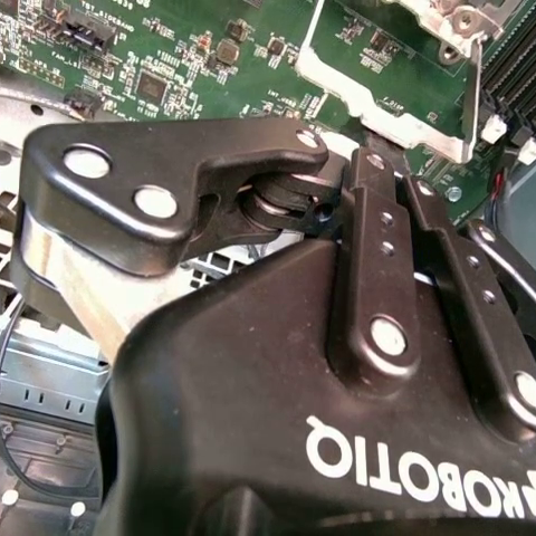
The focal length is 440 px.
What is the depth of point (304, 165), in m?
0.119
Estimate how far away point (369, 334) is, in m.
0.072
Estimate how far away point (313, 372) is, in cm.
7.0
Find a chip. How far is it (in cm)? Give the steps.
Position in the image: (150, 88)
Edges: (139, 83), (164, 93)
Span in the image = √((164 − 139)² + (93 − 83)²) = 27 px
Physical span ≈ 1.0 cm
Distance from the camera = focal length × physical span / span in the image = 440 × 1.0 / 27 = 16.3 cm
